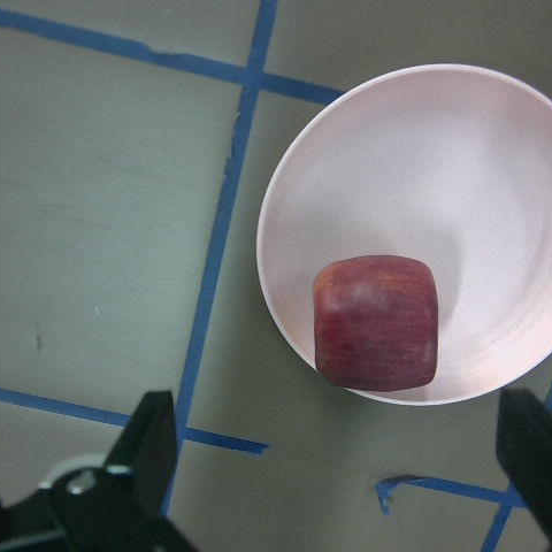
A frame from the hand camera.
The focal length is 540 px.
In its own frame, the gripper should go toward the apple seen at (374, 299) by one inch to the right and zero inches up.
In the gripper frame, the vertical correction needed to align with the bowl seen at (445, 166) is three inches up.
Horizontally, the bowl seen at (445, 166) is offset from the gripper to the right.
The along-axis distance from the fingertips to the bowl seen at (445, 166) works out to seven inches.
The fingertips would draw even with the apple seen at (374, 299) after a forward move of four inches.
